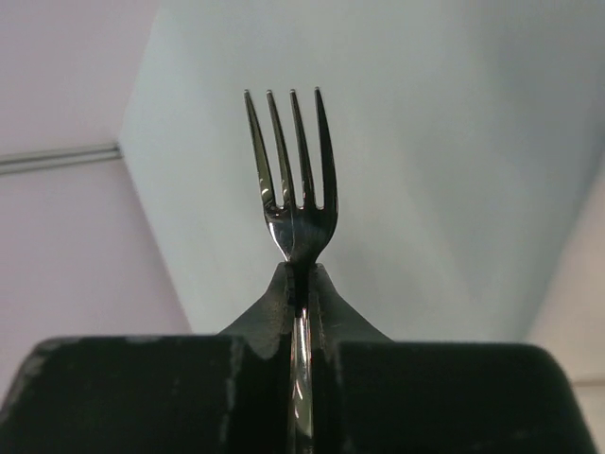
Question: how far apart pixel [169, 104] and pixel [398, 198]
I need it in centimetres. Leave out the unit.
Answer: 44.3

Question: Range to pixel [351, 337] in centimetres? Leave out the unit.
Answer: 7.7

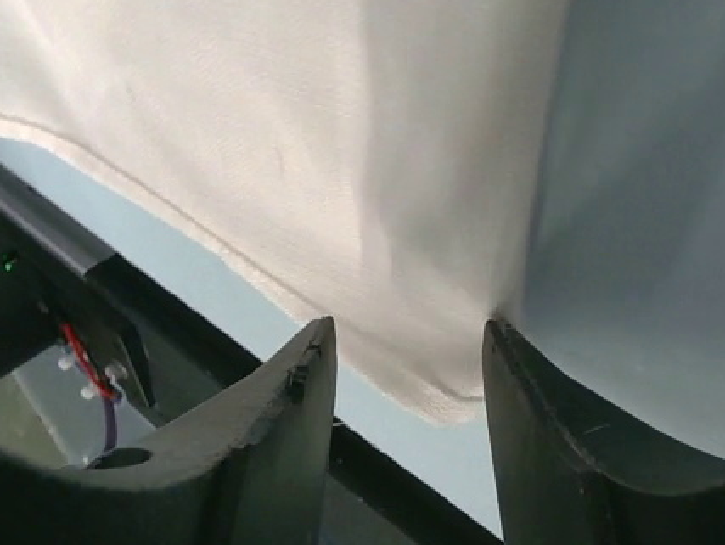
Question: how far apart pixel [562, 58] and pixel [335, 466]
I need it in centimetres. Leave out the unit.
Answer: 20.6

Question: Range to pixel [646, 136] in centimetres? Leave out the unit.
Answer: 9.8

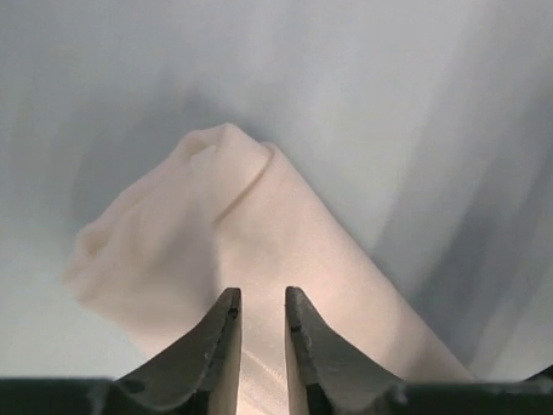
Question: how far apart pixel [47, 60] and pixel [143, 61]
I need it in centimetres. Leave out the unit.
Answer: 2.7

Question: Range to pixel [517, 43] in centimetres? Leave out the unit.
Answer: 19.1

